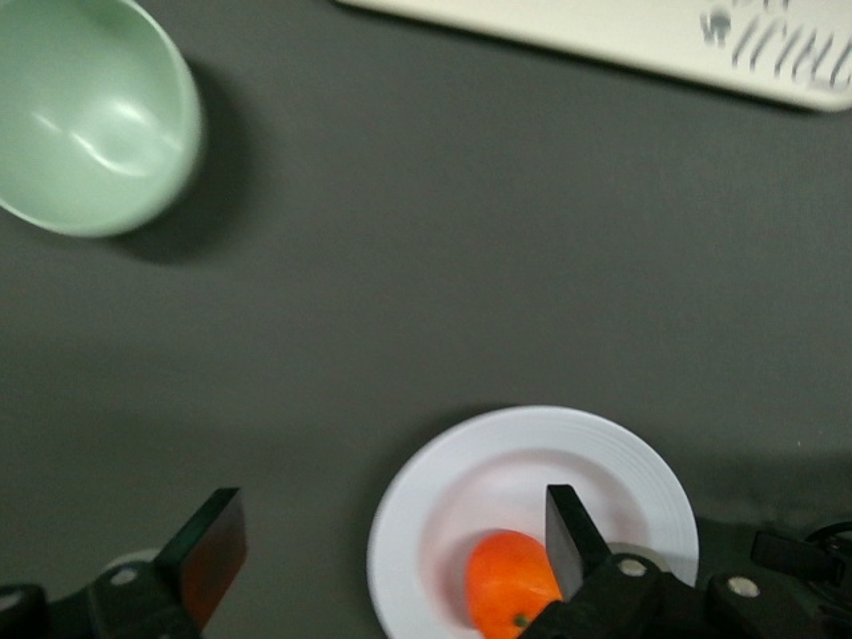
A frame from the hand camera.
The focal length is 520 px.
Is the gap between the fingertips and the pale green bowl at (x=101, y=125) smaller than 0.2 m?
No.
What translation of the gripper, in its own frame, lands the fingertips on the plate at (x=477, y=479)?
Right: 0.042 m / down: 0.060 m / forward: 0.184 m.
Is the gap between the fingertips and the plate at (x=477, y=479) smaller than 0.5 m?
Yes.
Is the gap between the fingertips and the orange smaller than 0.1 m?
No.
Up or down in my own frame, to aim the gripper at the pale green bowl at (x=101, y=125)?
Up.
